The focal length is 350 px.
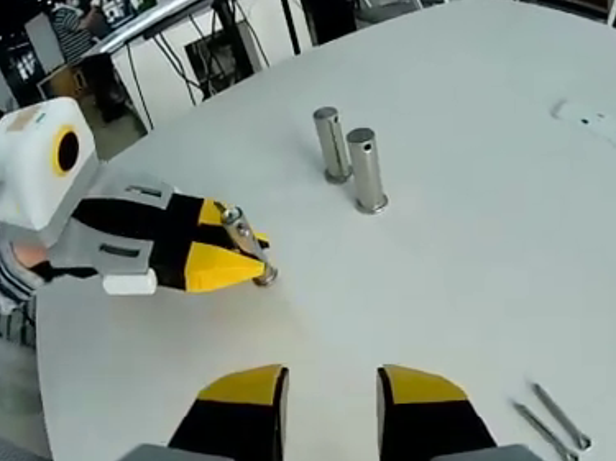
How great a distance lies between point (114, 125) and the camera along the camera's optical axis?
9.684 ft

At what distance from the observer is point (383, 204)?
10.46 inches

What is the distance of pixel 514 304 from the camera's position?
0.183 m

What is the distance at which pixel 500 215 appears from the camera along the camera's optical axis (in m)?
0.231

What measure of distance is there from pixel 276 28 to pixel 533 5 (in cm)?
151.3

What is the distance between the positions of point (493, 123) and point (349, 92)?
191 millimetres

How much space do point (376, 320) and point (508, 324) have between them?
0.265 ft

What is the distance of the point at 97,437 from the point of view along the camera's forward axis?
0.583ft

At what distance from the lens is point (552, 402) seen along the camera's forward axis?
0.135 m

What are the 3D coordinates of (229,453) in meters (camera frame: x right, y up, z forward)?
(-0.018, -0.052, 0.067)

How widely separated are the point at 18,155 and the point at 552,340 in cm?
30.1

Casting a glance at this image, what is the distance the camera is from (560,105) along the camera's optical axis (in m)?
0.306

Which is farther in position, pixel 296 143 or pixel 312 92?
pixel 312 92

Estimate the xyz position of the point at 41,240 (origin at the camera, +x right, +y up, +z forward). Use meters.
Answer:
(-0.145, -0.007, 0.149)

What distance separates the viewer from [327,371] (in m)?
0.188

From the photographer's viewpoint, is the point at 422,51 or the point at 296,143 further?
the point at 422,51

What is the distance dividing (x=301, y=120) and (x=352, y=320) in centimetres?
26.6

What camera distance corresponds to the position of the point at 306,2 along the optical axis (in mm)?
1930

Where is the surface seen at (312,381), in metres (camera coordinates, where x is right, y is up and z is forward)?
(0.003, -0.086, 0.186)

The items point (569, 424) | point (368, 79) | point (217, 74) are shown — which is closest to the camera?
point (569, 424)

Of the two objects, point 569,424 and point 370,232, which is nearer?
point 569,424

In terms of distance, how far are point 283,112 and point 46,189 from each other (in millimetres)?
326

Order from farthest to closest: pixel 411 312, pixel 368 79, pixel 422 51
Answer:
pixel 422 51 → pixel 368 79 → pixel 411 312
